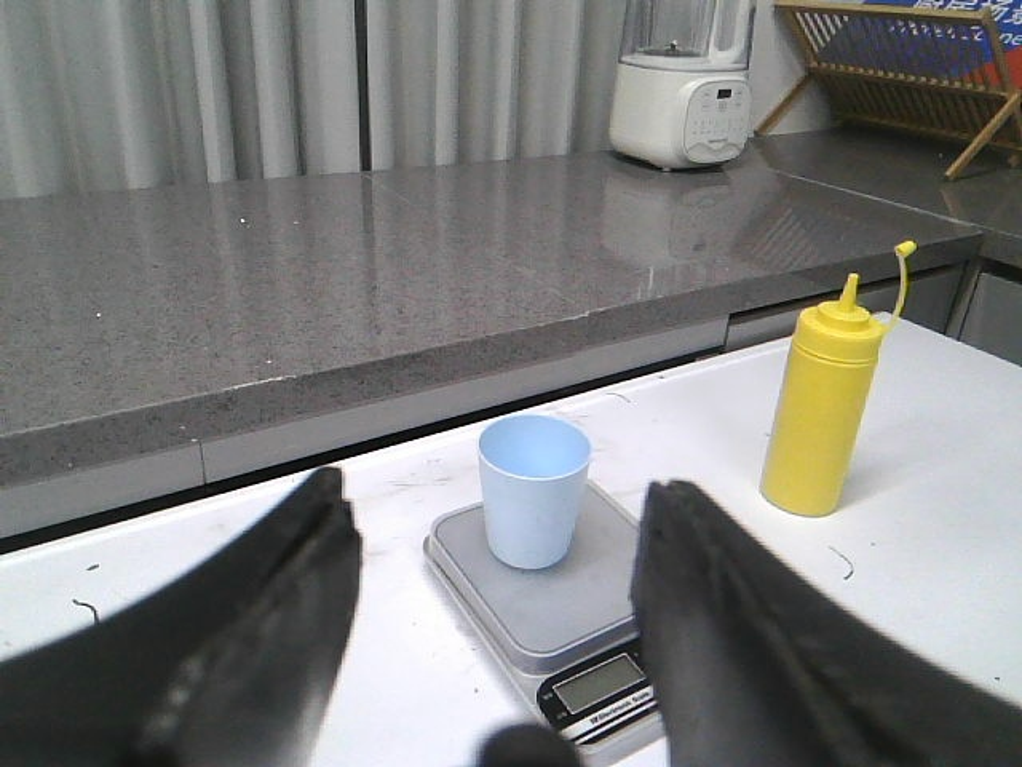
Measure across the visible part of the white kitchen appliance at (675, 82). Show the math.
Physical size ≈ 21.8 cm
Endpoints: (617, 80), (748, 86)
Size in the image = √((748 − 617)² + (86 − 80)²) = 131 px
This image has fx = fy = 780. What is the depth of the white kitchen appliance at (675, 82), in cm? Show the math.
Depth = focal length × physical size ÷ size in the image = 780 × 21.8 ÷ 131 = 129.8 cm
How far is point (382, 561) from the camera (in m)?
0.58
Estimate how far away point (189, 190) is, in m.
1.11
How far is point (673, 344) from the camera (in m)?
0.89
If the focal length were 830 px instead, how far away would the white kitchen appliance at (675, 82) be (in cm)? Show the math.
Depth = focal length × physical size ÷ size in the image = 830 × 21.8 ÷ 131 = 138.1 cm
